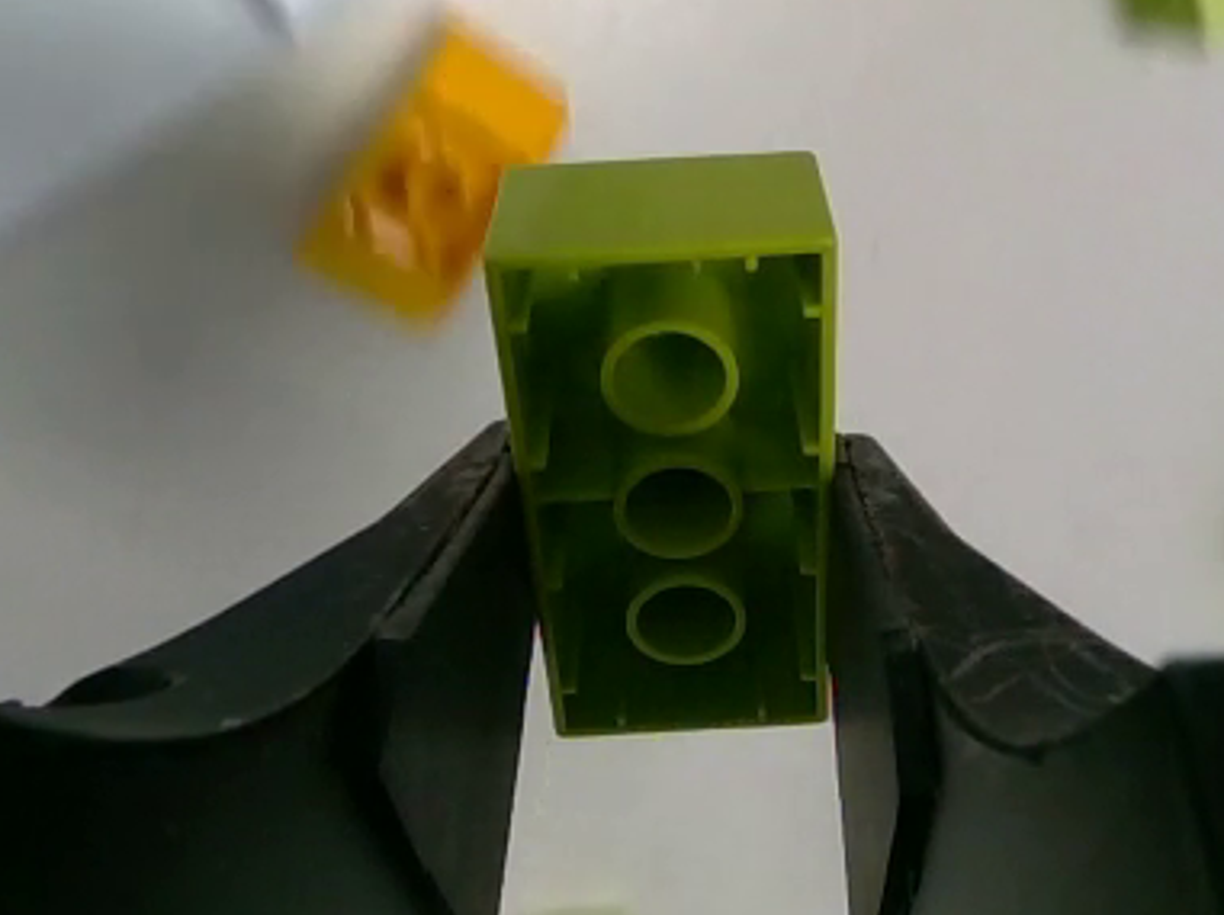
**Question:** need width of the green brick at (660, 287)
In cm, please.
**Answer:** ~3.2 cm.

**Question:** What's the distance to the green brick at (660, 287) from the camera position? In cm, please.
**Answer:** ~11.8 cm.

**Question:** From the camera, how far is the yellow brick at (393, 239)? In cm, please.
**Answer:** ~26.2 cm.

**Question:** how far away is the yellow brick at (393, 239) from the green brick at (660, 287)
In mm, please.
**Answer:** ~158 mm.

